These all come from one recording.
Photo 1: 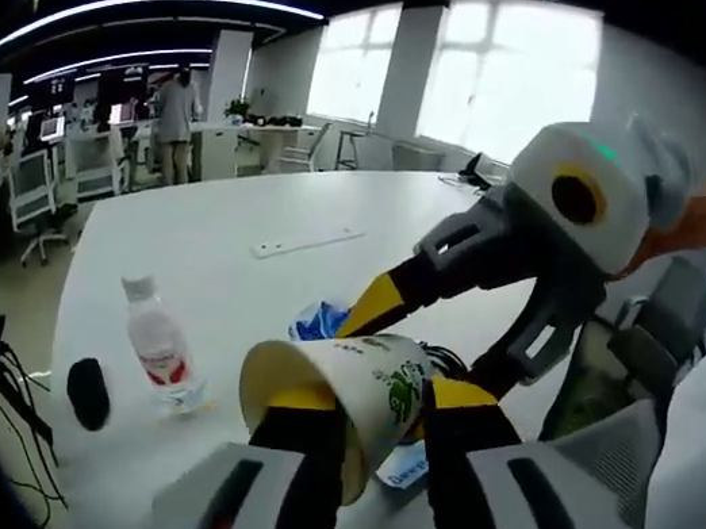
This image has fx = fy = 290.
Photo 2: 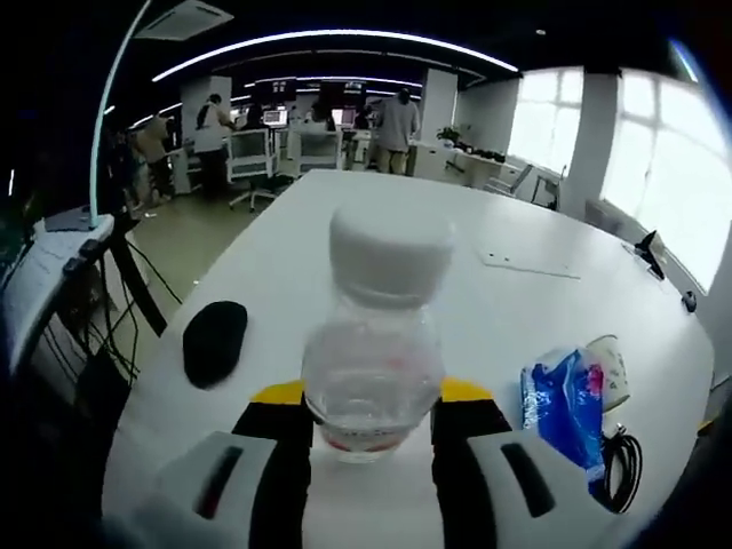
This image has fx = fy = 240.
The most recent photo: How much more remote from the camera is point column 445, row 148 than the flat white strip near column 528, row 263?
239.0cm.
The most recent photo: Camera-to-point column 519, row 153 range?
332.4cm.
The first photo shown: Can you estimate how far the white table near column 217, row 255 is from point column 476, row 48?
303.0cm.
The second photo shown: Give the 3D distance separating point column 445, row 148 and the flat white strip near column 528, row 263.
298.5cm.
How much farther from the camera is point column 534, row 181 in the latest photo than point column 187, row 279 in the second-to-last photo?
240.0cm.
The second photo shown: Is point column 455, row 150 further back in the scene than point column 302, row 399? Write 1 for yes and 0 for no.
1
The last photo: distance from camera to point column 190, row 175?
245.8cm.
